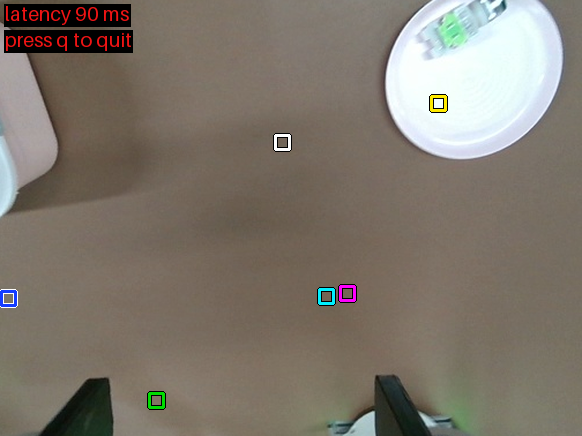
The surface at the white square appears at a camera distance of 558 mm.
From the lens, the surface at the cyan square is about 630 mm away.
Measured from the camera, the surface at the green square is 730 mm away.
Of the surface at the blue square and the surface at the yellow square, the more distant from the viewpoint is the surface at the blue square.
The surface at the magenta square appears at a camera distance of 627 mm.
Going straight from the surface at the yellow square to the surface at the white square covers 189 mm.
